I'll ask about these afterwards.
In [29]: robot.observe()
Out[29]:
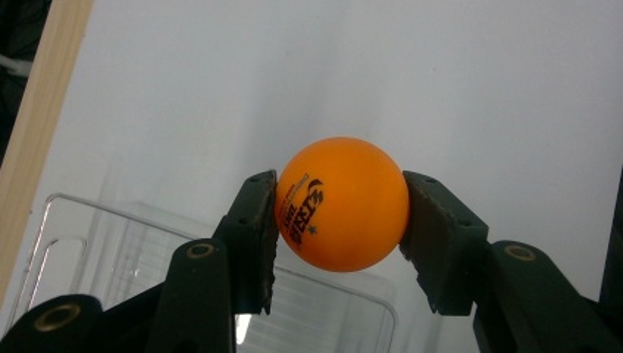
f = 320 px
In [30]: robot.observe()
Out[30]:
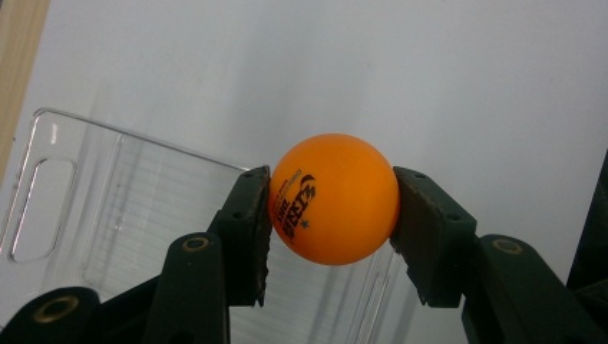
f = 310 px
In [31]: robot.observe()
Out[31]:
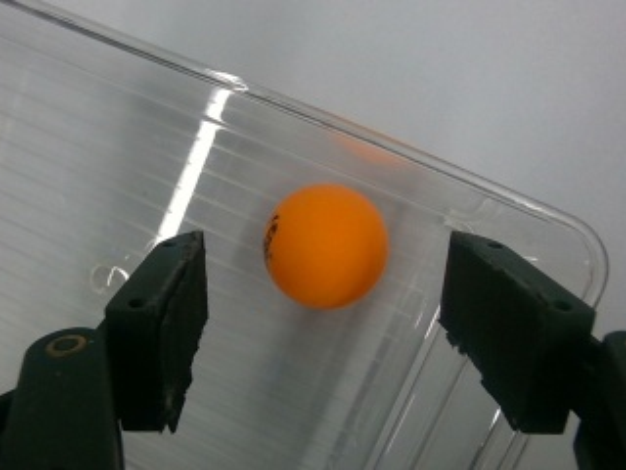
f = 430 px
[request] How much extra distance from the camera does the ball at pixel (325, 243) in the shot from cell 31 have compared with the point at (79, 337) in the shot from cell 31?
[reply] 6.5 cm
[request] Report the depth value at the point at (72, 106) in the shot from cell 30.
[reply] 31.4 cm
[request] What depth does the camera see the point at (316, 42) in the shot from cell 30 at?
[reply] 26.0 cm
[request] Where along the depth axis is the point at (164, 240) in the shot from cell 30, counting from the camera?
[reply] 28.4 cm
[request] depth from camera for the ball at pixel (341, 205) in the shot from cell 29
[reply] 7.4 cm
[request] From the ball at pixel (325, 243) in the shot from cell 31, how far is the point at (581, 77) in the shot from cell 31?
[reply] 11.5 cm
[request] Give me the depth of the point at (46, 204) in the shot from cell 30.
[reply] 31.8 cm
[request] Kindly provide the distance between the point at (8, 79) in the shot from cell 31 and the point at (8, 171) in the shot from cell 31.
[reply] 4.0 cm
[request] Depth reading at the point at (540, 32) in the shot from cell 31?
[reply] 15.9 cm
